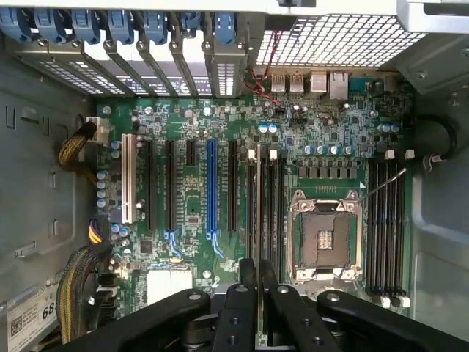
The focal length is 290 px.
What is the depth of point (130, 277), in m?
0.293
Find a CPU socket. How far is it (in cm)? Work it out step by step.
Pixel: (324, 237)
Endpoints: (325, 199), (325, 279)
Apparent size = 279 − 199 = 80 px
Real size ≈ 8.2 cm
Depth = focal length × real size ÷ apparent size = 290 × 8.2 ÷ 80 = 29.7 cm
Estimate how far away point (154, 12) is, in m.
0.161
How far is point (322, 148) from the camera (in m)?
0.285
